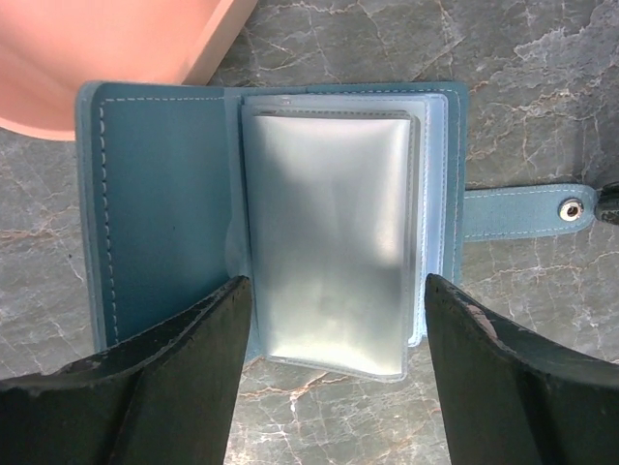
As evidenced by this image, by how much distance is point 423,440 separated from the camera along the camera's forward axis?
0.20 meters

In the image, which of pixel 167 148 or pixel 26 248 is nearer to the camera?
pixel 167 148

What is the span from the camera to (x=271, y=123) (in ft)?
0.44

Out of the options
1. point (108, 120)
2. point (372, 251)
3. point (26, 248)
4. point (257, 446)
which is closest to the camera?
point (108, 120)

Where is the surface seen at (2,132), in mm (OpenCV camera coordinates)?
(-105, -34, 151)

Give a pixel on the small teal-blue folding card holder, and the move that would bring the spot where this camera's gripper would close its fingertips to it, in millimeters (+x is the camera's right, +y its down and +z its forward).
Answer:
(166,223), offset (-45, -21, -43)

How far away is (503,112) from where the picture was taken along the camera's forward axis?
0.15 m

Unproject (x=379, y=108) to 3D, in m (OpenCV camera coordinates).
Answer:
(0.022, -0.039, 0.131)

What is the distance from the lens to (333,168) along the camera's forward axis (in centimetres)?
13.3

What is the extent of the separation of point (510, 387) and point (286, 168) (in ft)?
0.30

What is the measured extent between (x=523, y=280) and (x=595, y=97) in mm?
79

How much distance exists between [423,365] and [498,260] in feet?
0.19

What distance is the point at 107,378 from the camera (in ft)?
0.21

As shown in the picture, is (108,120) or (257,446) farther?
(257,446)

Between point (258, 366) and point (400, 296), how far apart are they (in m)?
0.07

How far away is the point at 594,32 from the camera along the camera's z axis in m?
0.15

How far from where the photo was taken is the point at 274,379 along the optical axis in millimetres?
183

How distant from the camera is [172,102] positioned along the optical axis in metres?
0.10
